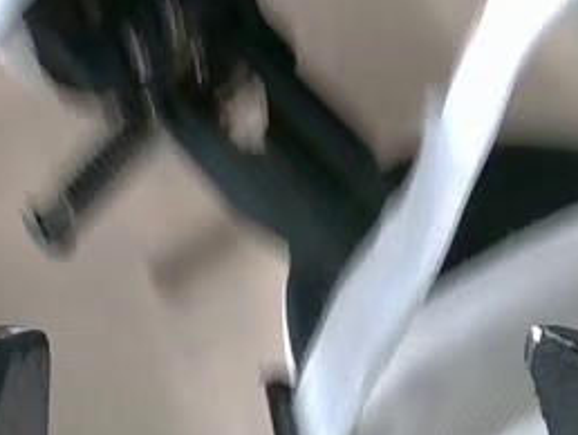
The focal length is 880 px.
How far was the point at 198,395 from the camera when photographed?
0.756ft

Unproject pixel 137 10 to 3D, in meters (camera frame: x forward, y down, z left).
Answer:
(0.173, -0.041, 0.030)

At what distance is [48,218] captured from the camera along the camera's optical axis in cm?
22.0

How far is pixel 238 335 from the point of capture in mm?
236

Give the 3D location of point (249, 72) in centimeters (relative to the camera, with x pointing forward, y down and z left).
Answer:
(18.9, -3.1, 0.9)

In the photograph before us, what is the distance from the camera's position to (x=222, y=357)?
23.4 cm

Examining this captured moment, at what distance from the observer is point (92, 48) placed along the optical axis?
0.17m

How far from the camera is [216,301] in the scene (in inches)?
9.61

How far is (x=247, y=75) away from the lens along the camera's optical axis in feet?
0.62

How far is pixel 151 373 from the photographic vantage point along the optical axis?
0.24 metres

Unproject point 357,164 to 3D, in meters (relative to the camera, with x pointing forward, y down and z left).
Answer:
(0.179, -0.011, -0.013)

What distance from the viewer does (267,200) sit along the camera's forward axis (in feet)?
0.59

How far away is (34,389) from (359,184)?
10.1 cm
